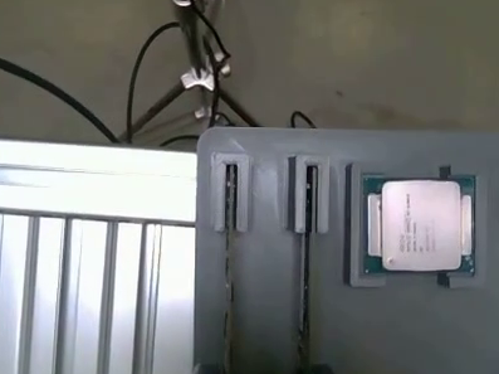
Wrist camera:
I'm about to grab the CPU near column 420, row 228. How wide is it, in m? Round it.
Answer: about 0.05 m
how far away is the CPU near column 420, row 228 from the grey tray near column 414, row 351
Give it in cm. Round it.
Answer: about 6 cm
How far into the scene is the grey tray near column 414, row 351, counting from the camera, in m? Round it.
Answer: about 0.24 m
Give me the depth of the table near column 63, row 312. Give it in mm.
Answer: about 252 mm
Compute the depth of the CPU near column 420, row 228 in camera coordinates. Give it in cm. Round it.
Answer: about 23 cm
